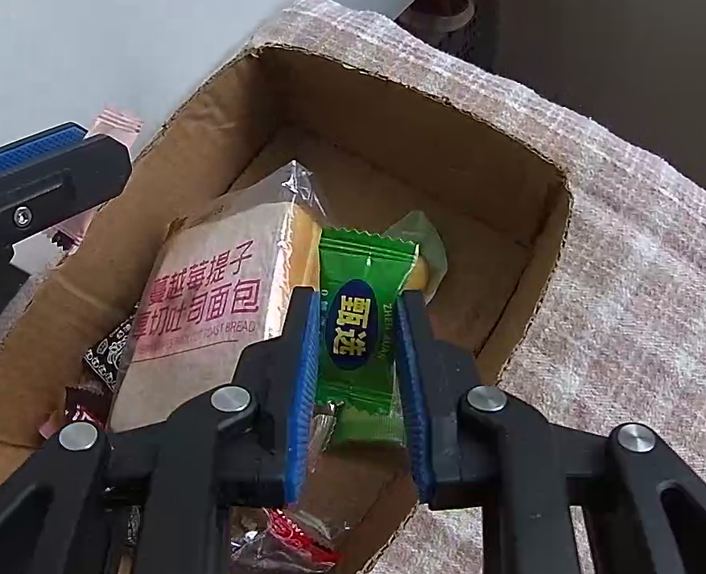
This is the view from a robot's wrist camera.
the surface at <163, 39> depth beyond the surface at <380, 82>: 6.2 cm
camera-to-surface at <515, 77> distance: 75.1 cm
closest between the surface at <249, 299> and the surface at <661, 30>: the surface at <249, 299>
